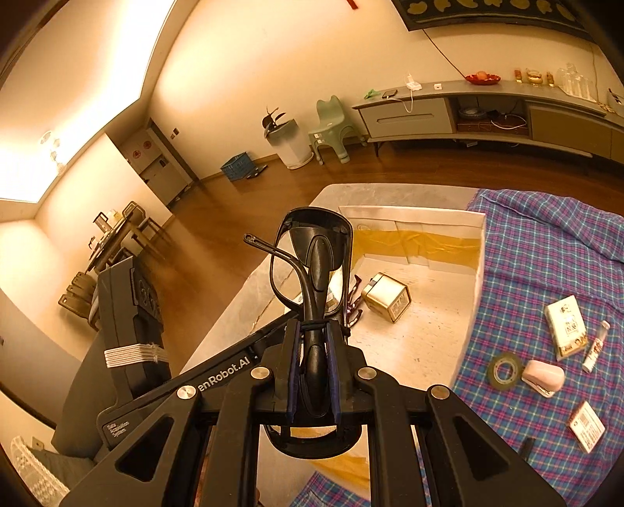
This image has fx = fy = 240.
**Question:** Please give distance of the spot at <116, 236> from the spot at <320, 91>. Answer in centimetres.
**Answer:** About 275.6 cm.

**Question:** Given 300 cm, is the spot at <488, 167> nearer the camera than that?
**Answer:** Yes.

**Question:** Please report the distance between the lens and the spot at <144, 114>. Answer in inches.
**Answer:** About 131.2 in.

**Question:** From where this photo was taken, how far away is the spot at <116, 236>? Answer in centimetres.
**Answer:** About 220.5 cm.

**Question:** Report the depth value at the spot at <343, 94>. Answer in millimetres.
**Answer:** About 1569 mm.

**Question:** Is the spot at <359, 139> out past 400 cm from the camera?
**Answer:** No.

